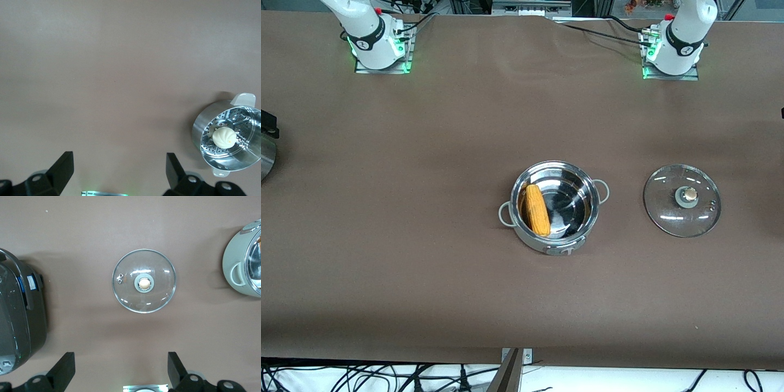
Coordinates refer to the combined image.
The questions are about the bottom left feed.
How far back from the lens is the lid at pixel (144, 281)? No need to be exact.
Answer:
about 0.56 metres
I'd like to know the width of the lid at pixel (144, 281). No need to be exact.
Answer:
about 0.24 metres
